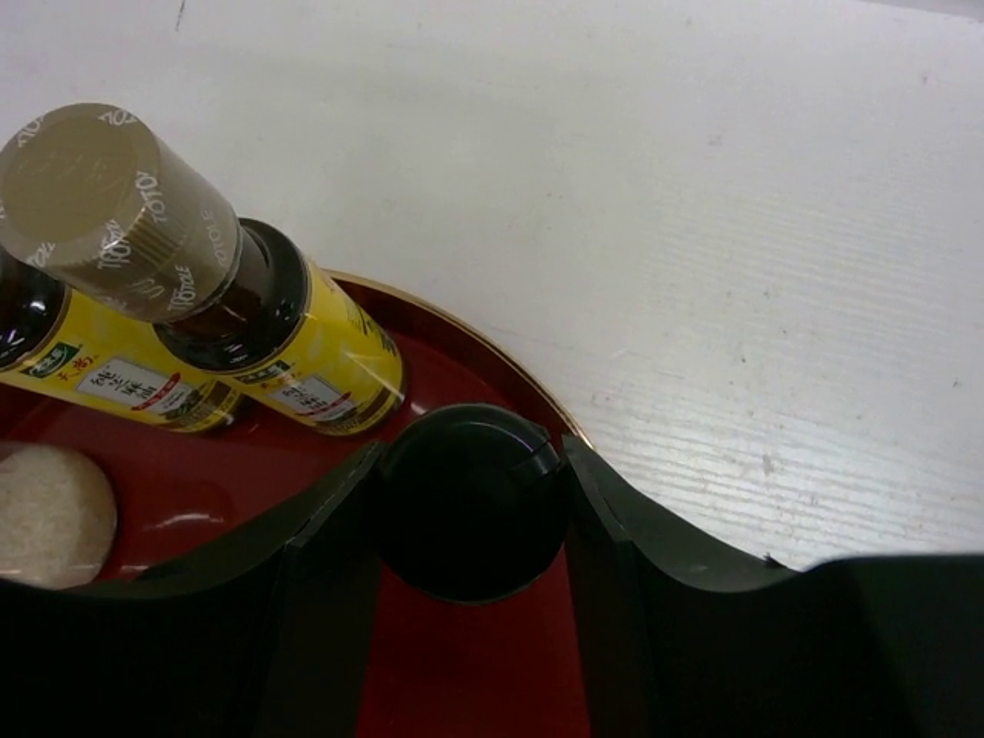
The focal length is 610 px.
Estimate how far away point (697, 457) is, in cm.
22.7
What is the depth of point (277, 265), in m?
0.132
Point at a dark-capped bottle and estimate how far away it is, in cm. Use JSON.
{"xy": [469, 498], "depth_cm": 12.1}
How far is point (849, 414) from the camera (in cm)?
22.6
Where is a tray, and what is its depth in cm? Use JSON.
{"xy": [488, 349], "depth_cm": 21.4}
